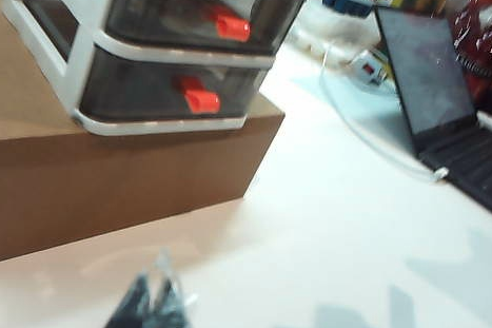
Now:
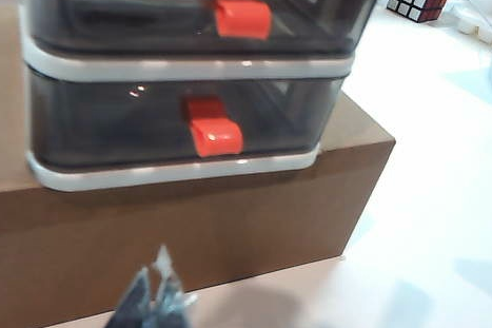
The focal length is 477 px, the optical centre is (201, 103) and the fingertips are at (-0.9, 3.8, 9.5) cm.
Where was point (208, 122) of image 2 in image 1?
[197, 92]
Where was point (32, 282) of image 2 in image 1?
[60, 206]
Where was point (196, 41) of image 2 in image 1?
[200, 40]
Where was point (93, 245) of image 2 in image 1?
[105, 179]
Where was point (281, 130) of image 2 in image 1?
[230, 101]
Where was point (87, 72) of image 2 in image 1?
[139, 54]
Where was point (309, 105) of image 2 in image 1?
[244, 87]
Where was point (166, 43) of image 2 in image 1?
[184, 40]
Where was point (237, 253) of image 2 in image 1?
[187, 191]
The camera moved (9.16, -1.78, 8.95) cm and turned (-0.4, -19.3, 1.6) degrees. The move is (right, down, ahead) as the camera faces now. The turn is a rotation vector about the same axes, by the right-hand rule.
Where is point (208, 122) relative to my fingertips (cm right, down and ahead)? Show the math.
Match in image 1: (197, 92)
Lens distortion: small
Without the rotation = (197, 92) rotated by (0.4, 19.3, -1.6) degrees = (363, 86)
Disparity in x = 363 - 208 = 155 px
Pixels from centre = 363 - 201 = 162 px
Depth = (focal length * move right - pixels from centre * move ahead) / disparity = (477 * 9.16 - 162 * 8.95) / 155 = (4369.32 - 1449.9) / 155 = 2919.42 / 155 = 18.8 cm
Right of the camera = (x - centre x) * depth / focal length = (208 - 201) * 18.8 / 477 = 0.3 cm
Down from the camera = (y - centre y) * depth / focal length = (122 - 103) * 18.8 / 477 = 0.7 cm
Offset = (right, down, depth) - fingertips = (0.3, 0.7, 18.8) - (-0.9, 3.8, 9.5) = (1.2, -3.1, 9.3) cm
Between the fingers? no
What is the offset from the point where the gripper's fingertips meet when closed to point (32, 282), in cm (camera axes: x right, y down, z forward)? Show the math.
Match in image 1: (60, 206)
Lens distortion: small
Without the rotation = (60, 206) rotated by (0.4, 19.3, -1.6) degrees = (227, 200)
Disparity in x = 227 - 32 = 195 px
Pixels from centre = 227 - 201 = 26 px
Depth = (focal length * move right - pixels from centre * move ahead) / disparity = (477 * 9.16 - 26 * 8.95) / 195 = (4369.32 - 232.7) / 195 = 4136.62 / 195 = 21.2 cm
Right of the camera = (x - centre x) * depth / focal length = (32 - 201) * 21.2 / 477 = -7.5 cm
Down from the camera = (y - centre y) * depth / focal length = (282 - 103) * 21.2 / 477 = 8.0 cm
Offset = (right, down, depth) - fingertips = (-7.5, 8.0, 21.2) - (-0.9, 3.8, 9.5) = (-6.6, 4.2, 11.7) cm
Between the fingers? no
